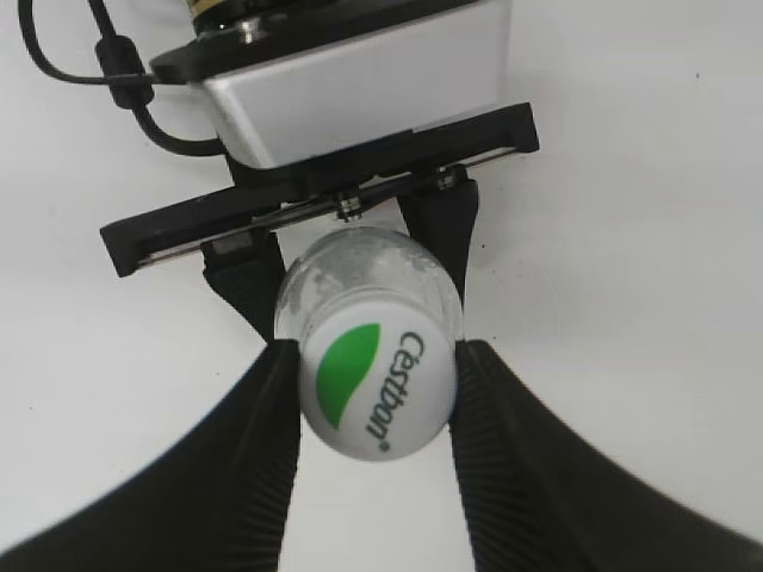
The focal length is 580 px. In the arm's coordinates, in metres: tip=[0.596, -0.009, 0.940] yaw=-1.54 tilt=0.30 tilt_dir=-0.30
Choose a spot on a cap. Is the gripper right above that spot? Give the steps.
Cap: at (376, 387)
Spot straight below the gripper: (378, 386)
Offset right in the picture ≈ -0.002 m
Offset up in the picture ≈ 0.003 m
Picture right, in the arm's axes = (cos(yaw), sin(yaw)) = (cos(-1.54), sin(-1.54)) = (0.031, -1.000)
Picture up, in the arm's axes = (-sin(yaw), cos(yaw)) = (1.000, 0.031)
Move = offset right * picture right + offset up * picture up = -0.002 * (0.031, -1.000) + 0.003 * (1.000, 0.031) = (0.003, 0.002) m
Target = tip + move = (0.596, -0.009) + (0.003, 0.002) = (0.599, -0.007) m
Distance to move = sqrt(0.003^2 + 0.002^2) = 0.004 m
Lined up (within 0.02 m)? 0.004 < 0.02, so yes
